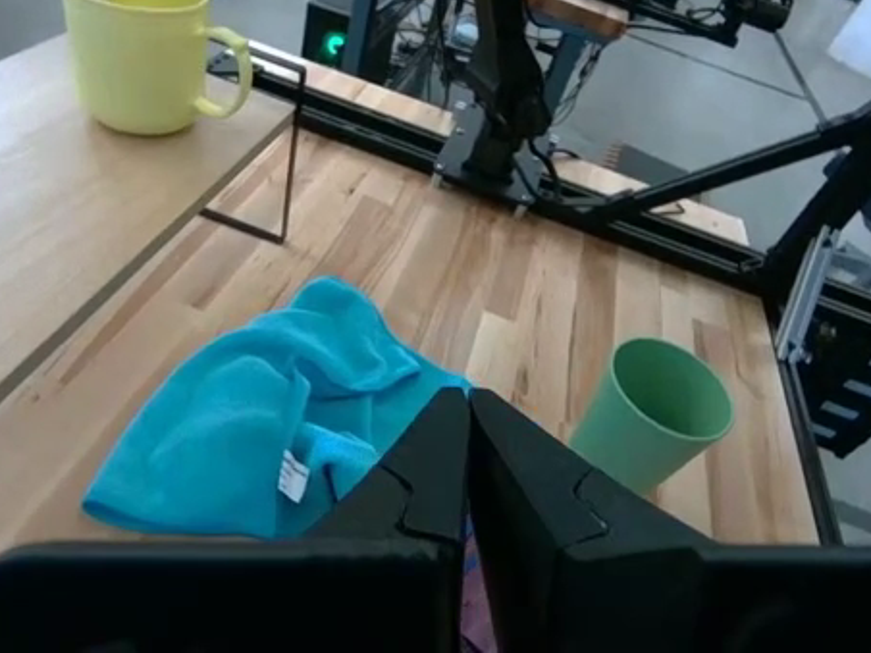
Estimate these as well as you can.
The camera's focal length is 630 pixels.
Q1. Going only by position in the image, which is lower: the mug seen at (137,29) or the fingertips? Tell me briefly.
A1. In the image, the fingertips appear lower than the mug seen at (137,29).

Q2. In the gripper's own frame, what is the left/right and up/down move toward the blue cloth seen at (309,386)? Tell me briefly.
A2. Move 0.084 m to the left and 0.133 m down.

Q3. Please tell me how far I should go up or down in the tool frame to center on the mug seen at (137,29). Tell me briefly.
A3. Jog 0.087 m up.

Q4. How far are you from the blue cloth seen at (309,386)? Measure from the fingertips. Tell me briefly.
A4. Estimated at 0.317 m.

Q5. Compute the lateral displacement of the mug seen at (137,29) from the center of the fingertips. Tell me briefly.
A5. It's 0.177 m to the left.

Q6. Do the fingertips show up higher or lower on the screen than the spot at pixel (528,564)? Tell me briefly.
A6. In the image, the fingertips appear higher than the spot at pixel (528,564).

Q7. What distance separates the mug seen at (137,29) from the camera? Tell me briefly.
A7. Approximately 0.367 m.

